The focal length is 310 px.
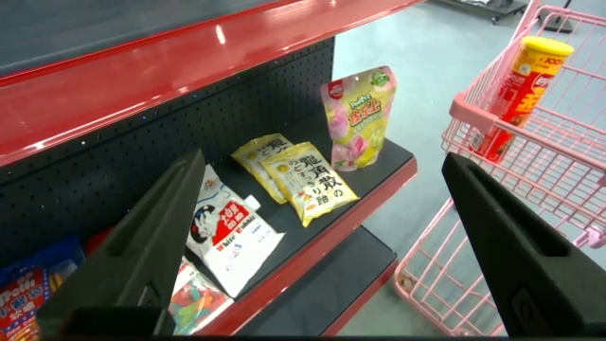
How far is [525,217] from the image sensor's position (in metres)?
0.091

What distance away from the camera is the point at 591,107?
1889 millimetres

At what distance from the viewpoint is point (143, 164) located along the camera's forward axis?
58.7 cm

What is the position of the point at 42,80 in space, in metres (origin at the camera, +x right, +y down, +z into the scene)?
(-0.146, -0.056, 0.171)

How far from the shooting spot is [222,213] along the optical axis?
0.550 metres

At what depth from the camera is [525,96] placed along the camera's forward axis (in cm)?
49.0

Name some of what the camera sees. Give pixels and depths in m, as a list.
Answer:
- cart [492,141]: 0.535 m

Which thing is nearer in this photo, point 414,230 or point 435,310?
point 435,310

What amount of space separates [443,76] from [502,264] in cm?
232.9

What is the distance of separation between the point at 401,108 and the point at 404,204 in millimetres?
780

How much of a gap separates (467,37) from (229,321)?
2892 mm

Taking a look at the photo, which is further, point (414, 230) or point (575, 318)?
point (414, 230)

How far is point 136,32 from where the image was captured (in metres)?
0.196

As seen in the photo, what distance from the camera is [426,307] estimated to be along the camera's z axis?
944mm

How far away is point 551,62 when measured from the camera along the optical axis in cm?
45.6

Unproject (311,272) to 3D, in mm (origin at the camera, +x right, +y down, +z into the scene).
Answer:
(27, 276, 918)

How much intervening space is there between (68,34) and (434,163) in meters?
1.486

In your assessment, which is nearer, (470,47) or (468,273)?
(468,273)
